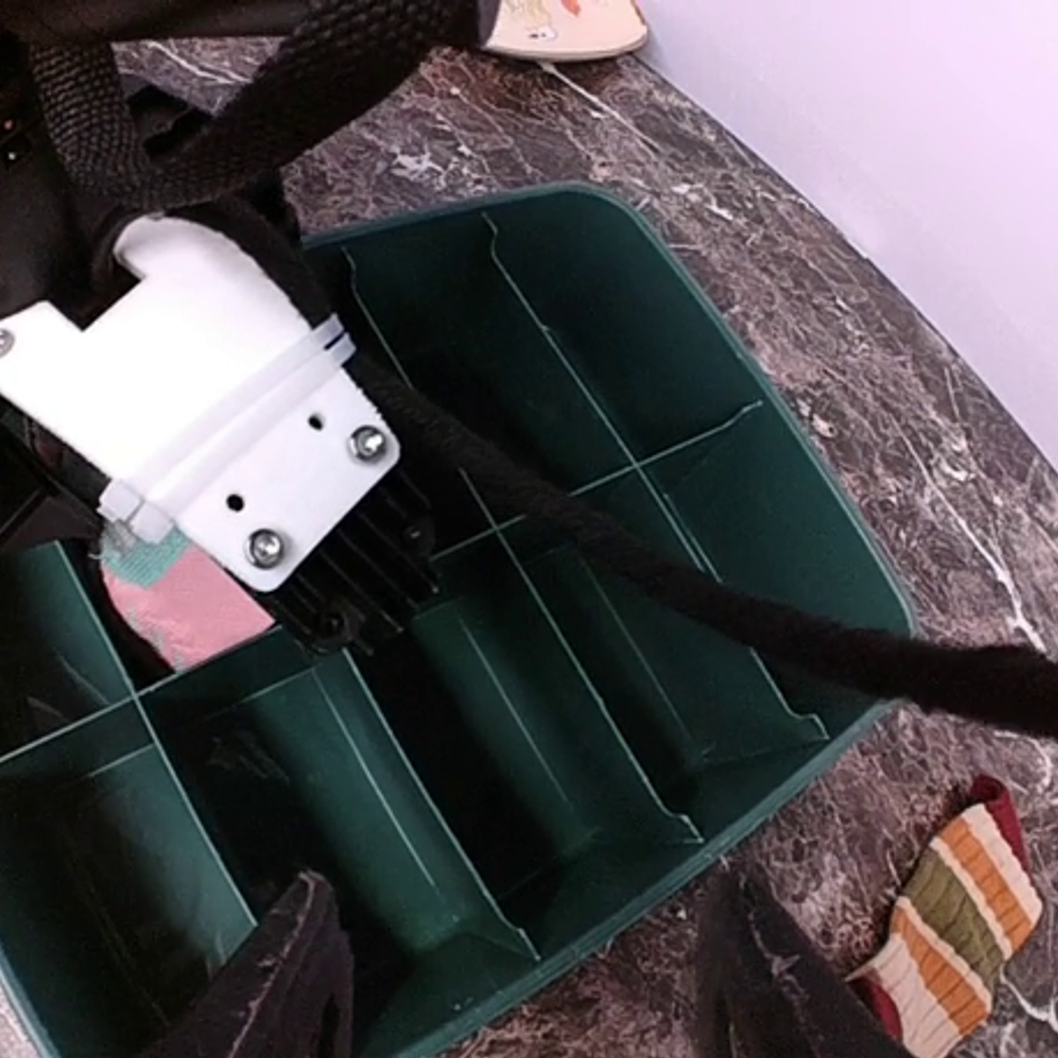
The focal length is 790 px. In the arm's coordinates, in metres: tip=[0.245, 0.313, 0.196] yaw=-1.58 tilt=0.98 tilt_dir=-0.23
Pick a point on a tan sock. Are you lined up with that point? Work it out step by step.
Tan sock: pixel (950, 915)
Where the gripper would land if lowered straight down: (356, 947)
Gap right in the picture ≈ 0.269 m
Gap up in the picture ≈ 0.000 m
Picture right, in the arm's axes = (cos(yaw), sin(yaw)) = (cos(-1.58), sin(-1.58)) = (-0.009, -1.000)
Picture up, in the arm's axes = (-sin(yaw), cos(yaw)) = (1.000, -0.009)
Move = gap right * picture right + gap up * picture up = 0.269 * (-0.009, -1.000) + 0.000 * (1.000, -0.009) = (-0.002, -0.269) m
Target = tip + move = (0.245, 0.313) + (-0.002, -0.269) = (0.243, 0.044) m
Length of the move = sqrt((-0.002)^2 + (-0.269)^2) = 0.269 m
Lined up (within 0.02 m)? 0.269 >= 0.02, so no
